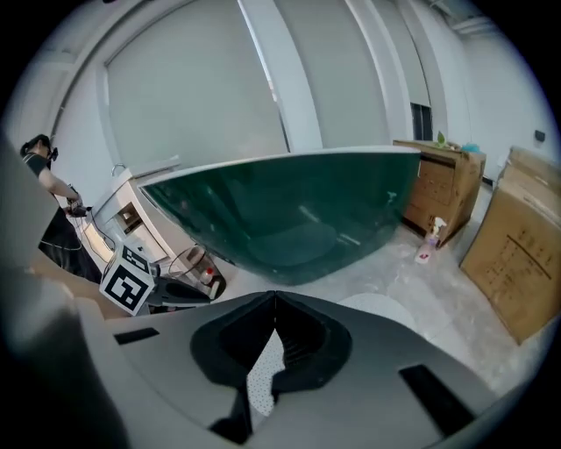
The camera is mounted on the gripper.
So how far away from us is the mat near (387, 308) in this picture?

Approximately 15.1 inches.

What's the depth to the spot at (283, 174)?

Approximately 10.2 inches.

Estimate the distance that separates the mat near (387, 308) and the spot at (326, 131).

Approximately 47.0 inches.

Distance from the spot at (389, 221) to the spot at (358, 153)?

Approximately 15.5 inches.

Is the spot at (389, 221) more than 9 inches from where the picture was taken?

Yes.

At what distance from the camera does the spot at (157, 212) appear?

Approximately 21.4 inches.

